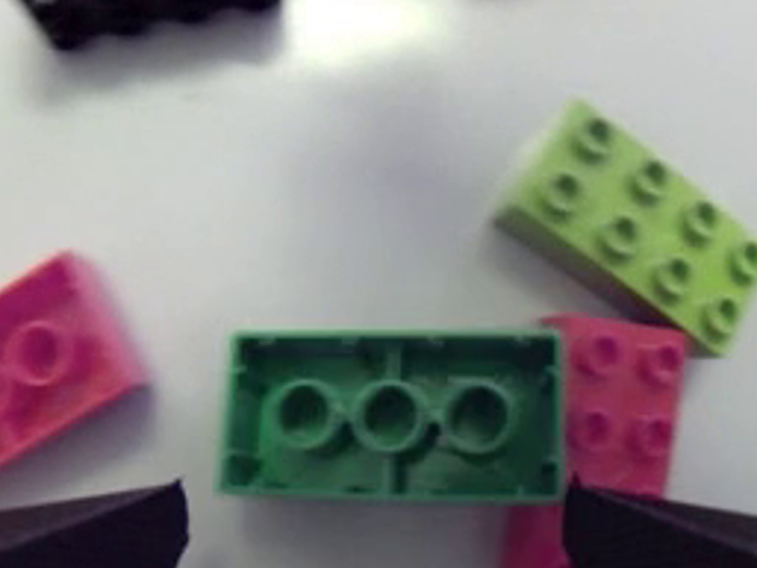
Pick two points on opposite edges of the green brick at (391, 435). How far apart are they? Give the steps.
Actual size: about 3.0 cm
Edges: (391, 334), (391, 498)
Size in the image = 498 - 334 = 164 px
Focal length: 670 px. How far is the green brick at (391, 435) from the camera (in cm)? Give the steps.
Depth = focal length * actual size / size in the image = 670 * 3.0 / 164 = 12.3 cm
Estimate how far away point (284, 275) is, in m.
0.15
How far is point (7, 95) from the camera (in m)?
0.15
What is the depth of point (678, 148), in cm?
16.1
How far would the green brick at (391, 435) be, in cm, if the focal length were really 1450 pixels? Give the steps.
Depth = focal length * actual size / size in the image = 1450 * 3.0 / 164 = 26.5 cm
